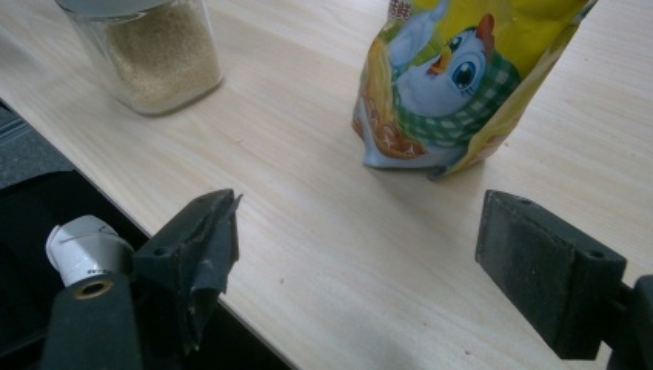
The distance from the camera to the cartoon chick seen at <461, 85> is 127 millimetres.
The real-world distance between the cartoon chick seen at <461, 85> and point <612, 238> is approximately 119 millimetres.
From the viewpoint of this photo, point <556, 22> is 97 millimetres away.
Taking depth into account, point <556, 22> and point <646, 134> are 178 millimetres apart.
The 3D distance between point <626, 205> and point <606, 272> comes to 156 millimetres.
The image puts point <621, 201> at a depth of 180 millimetres.
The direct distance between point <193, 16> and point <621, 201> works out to 265 millimetres.
